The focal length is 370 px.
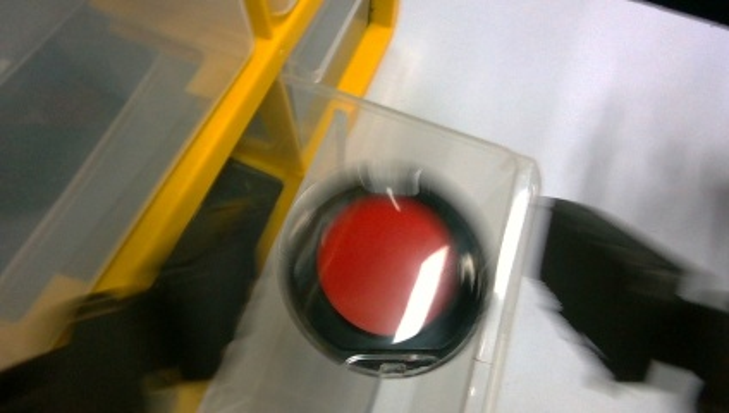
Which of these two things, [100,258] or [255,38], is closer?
[100,258]

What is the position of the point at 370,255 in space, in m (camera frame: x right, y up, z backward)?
(0.003, -0.016, -0.123)

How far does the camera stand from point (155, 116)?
9.4 cm

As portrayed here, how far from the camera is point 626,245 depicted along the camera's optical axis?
0.070 metres

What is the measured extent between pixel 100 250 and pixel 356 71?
0.190m

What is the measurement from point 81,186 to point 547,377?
0.225m

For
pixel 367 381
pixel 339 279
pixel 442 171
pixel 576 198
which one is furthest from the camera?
pixel 576 198

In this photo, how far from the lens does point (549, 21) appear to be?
298 mm

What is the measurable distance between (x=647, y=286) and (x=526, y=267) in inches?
6.75

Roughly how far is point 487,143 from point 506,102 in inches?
6.09

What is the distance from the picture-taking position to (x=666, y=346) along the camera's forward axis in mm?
60

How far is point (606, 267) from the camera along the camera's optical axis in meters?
0.069

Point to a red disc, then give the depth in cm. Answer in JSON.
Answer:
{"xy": [384, 262], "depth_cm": 12.3}

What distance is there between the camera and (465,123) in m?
0.259

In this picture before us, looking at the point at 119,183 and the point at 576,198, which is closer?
the point at 119,183

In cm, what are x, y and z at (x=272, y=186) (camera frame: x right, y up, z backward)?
(-5.0, 1.1, -20.7)

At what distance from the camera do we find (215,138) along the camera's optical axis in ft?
0.373

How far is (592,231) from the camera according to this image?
0.246ft
